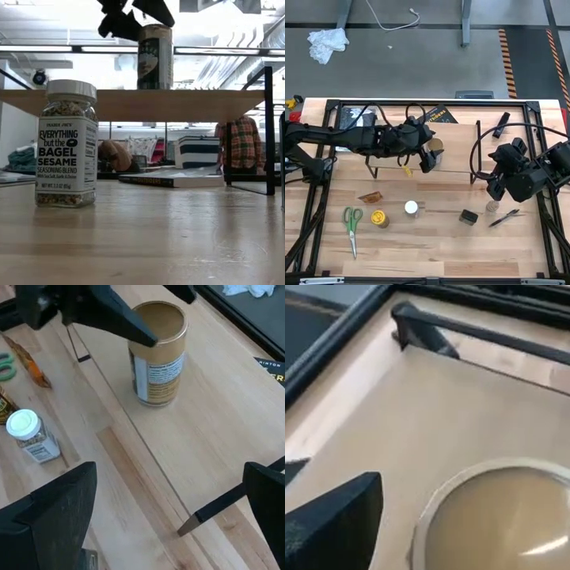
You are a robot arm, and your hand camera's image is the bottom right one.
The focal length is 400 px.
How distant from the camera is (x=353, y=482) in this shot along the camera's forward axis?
0.100 meters

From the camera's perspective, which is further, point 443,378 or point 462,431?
point 443,378

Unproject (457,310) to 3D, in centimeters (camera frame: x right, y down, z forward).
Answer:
(4.4, -17.0, 58.0)

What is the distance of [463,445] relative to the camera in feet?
0.836

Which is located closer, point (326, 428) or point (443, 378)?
point (443, 378)

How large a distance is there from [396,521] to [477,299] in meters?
0.427

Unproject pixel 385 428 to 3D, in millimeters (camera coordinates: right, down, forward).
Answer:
(-27, 1, 268)

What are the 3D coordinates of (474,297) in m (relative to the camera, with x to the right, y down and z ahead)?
(0.069, -0.186, 0.572)

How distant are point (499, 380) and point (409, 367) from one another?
67mm

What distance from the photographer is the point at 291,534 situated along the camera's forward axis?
73 millimetres

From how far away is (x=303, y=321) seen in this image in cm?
196.4

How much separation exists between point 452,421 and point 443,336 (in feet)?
0.998

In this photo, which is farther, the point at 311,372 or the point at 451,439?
the point at 311,372

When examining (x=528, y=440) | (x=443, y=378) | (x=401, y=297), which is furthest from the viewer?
(x=401, y=297)

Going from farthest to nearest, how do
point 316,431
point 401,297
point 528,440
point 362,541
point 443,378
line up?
point 401,297
point 316,431
point 443,378
point 528,440
point 362,541

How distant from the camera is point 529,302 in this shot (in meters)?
0.559

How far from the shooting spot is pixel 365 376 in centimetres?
51.3

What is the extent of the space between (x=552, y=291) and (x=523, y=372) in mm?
161

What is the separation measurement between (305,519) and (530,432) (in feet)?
0.655

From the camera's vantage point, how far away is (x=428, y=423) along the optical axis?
0.268 metres

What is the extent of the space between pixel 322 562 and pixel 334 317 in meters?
2.011

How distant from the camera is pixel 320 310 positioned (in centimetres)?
201.3

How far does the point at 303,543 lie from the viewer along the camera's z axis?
2.72 inches
